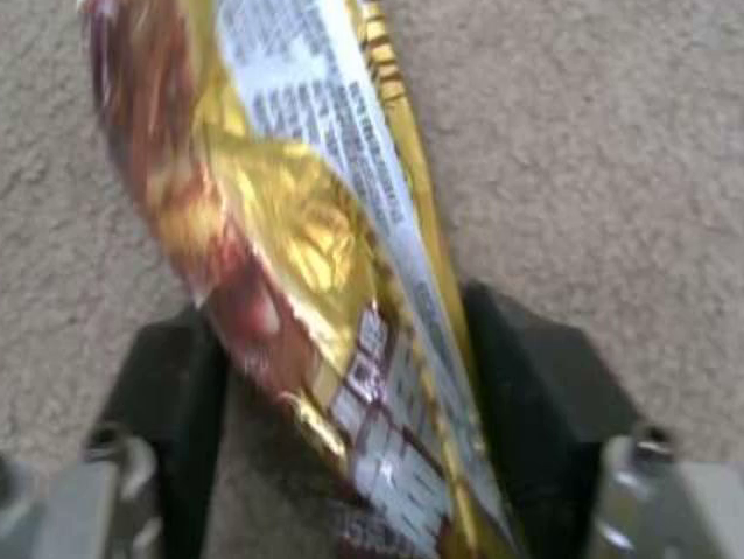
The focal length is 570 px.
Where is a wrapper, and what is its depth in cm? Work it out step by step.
Position in the image: (225, 165)
Endpoints: (201, 306), (440, 237)
Size in pixels = sqrt((440 - 201)^2 + (306 - 237)^2) = 249 px
Real size ≈ 4.9 cm
Depth = focal length * real size / size in pixels = 570 * 4.9 / 249 = 11.2 cm
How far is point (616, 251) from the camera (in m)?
0.146
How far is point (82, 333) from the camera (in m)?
0.146
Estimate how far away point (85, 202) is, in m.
0.153
